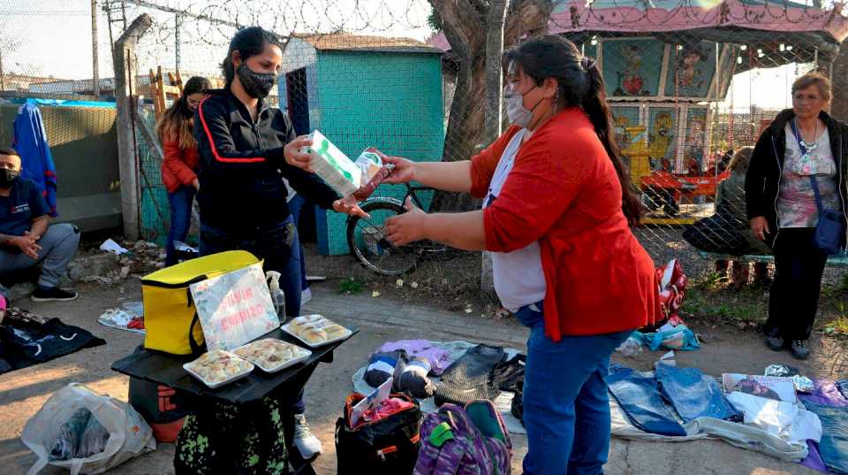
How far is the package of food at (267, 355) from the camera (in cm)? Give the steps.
Endpoints: (231, 351), (311, 353)
True span: about 28.7 cm
Apparent span = sqrt((311 - 231)^2 + (353 - 351)^2) = 80 px
Focal length: about 580 px
Distance from the camera = focal length * true span / apparent span = 580 * 28.7 / 80 = 208.1 cm
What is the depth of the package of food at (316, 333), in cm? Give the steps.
Endpoints: (281, 327), (352, 332)
True span: about 28.5 cm
Apparent span = sqrt((352 - 281)^2 + (332 - 327)^2) = 71 px
Distance from the camera = focal length * true span / apparent span = 580 * 28.5 / 71 = 232.8 cm
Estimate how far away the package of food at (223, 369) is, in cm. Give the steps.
Endpoints: (183, 365), (254, 368)
True span: about 23.5 cm
Apparent span = sqrt((254 - 183)^2 + (368 - 365)^2) = 71 px
Distance from the camera = focal length * true span / apparent span = 580 * 23.5 / 71 = 192.0 cm
